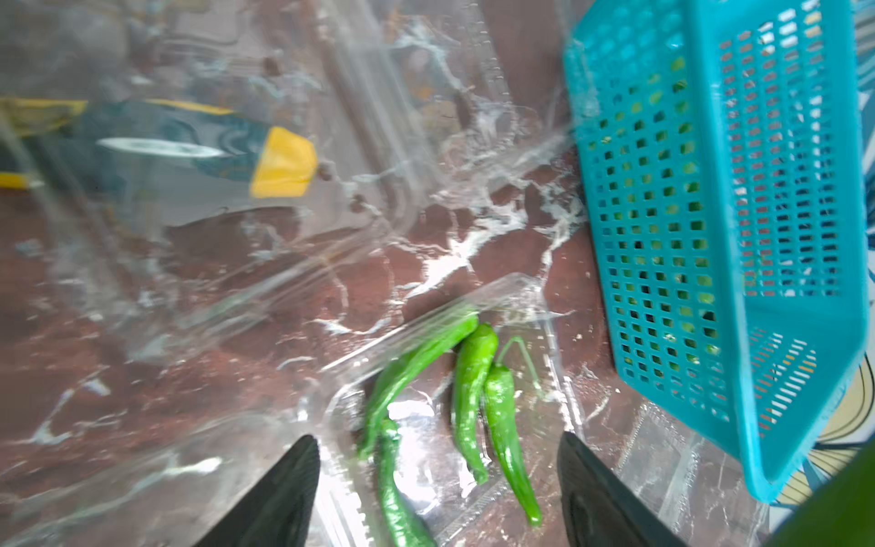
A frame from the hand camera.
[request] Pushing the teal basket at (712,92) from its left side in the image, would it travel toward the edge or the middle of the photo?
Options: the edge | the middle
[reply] the edge
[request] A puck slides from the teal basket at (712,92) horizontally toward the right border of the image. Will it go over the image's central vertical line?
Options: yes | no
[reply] no
